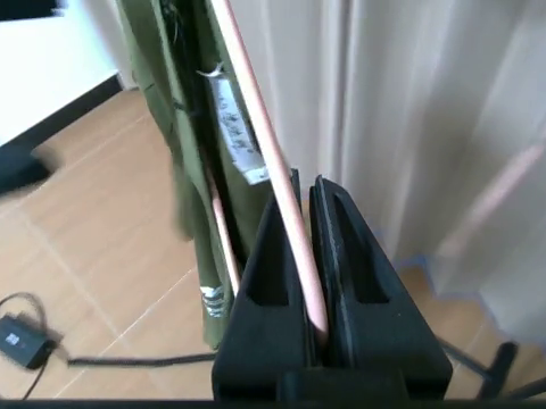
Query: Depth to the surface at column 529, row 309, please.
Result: 98 centimeters.
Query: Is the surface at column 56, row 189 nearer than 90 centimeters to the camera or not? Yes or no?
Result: No.
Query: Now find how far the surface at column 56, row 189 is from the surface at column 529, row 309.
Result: 175 centimeters.
